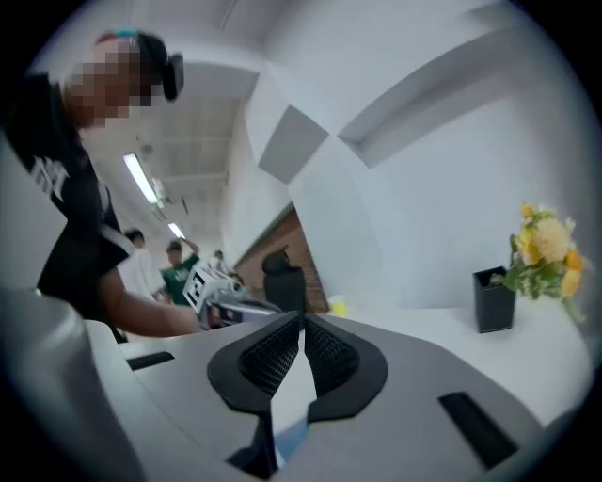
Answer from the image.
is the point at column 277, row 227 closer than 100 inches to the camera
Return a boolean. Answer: true
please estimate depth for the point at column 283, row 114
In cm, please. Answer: 44.8 centimeters
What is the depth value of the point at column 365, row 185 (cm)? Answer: 51.8 centimeters
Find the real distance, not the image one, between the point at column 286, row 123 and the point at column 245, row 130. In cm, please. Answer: 121.7 centimeters
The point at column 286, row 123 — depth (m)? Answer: 0.483 meters
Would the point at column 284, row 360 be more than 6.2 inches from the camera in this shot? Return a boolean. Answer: false
